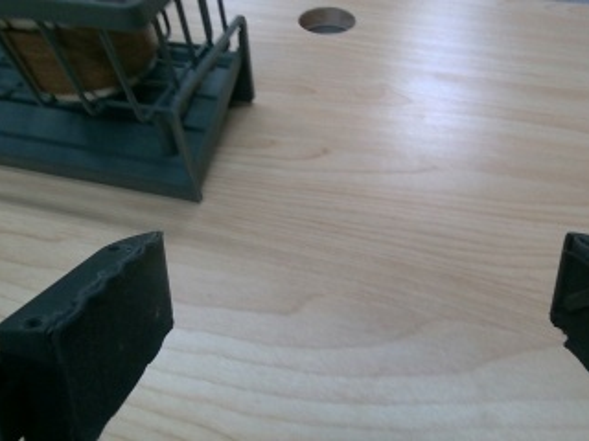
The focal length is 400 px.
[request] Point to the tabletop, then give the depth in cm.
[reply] (324, 21), 36.3 cm
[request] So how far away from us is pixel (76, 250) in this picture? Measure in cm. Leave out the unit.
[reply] 20.9
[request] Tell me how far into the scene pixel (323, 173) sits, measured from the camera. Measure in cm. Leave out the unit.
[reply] 23.2
